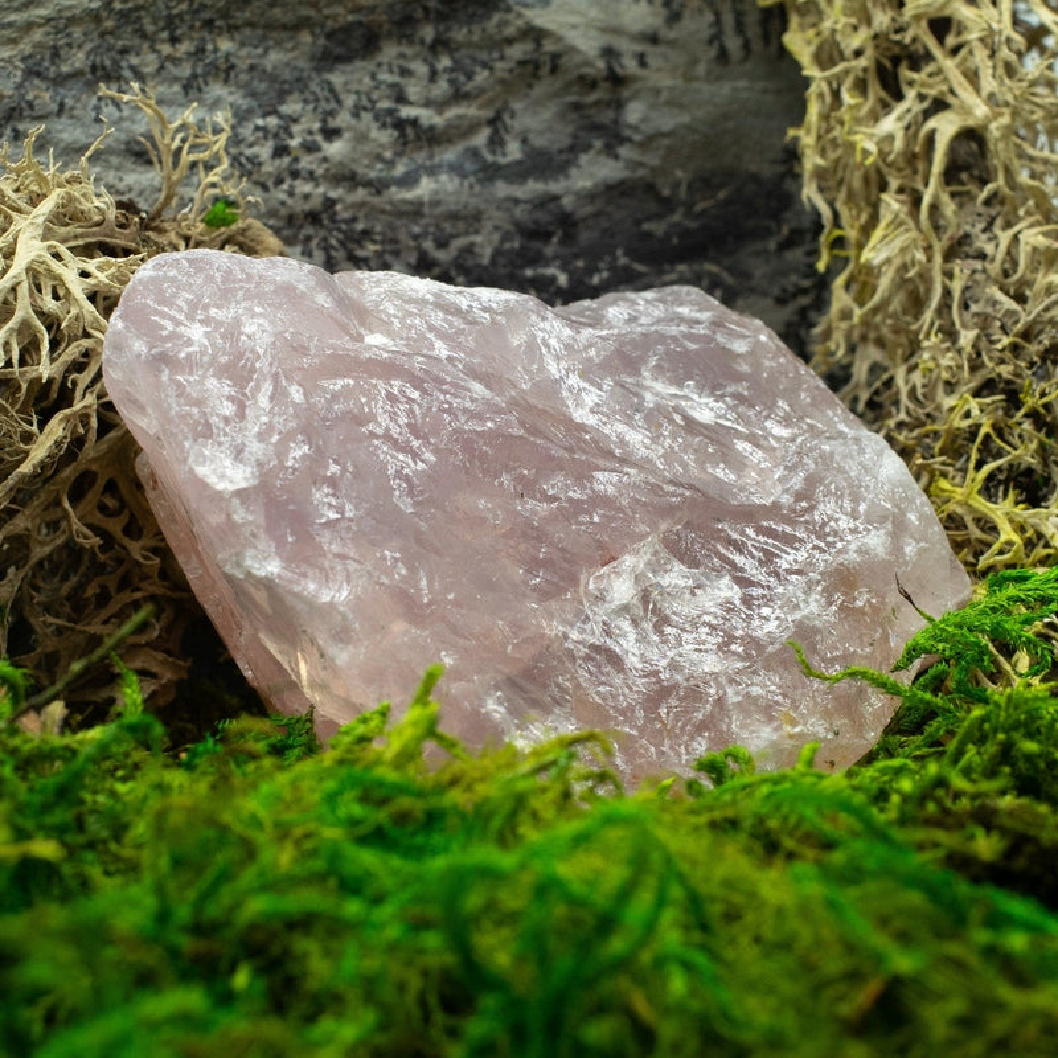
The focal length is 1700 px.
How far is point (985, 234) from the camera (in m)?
0.251
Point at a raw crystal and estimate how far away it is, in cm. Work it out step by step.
Pixel: (521, 508)
Endpoints: (111, 396), (958, 601)
Size in the image = sqrt((958 - 111)**2 + (601 - 396)**2) = 871 px
Physical size ~ 10.0 cm
Distance from the camera = focal length * physical size / size in the image = 1700 * 10.0 / 871 = 19.5 cm
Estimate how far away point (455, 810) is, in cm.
15.1
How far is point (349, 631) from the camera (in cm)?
18.3
